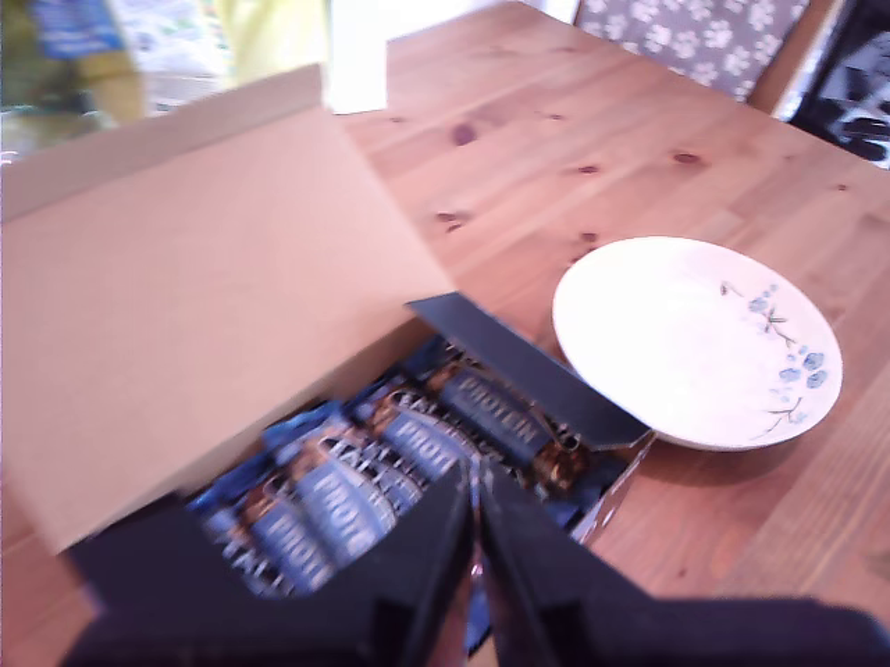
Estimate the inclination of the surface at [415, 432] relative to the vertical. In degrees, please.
86

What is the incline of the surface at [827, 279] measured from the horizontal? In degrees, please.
0

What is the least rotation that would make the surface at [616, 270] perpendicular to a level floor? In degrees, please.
40

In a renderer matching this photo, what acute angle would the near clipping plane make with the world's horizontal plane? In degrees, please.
42

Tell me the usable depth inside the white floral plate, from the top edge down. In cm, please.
3

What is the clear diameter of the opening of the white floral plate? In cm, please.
18

